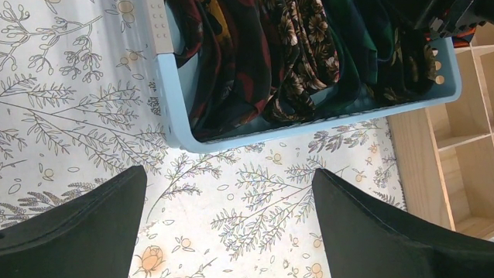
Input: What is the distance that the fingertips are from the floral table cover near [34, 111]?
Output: 17.5 cm.
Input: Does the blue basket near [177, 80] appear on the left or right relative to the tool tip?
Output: Left.
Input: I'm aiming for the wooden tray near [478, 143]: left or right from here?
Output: Right.
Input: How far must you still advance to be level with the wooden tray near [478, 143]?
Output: 17.3 cm.
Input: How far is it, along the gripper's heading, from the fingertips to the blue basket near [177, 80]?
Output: 7.4 cm.
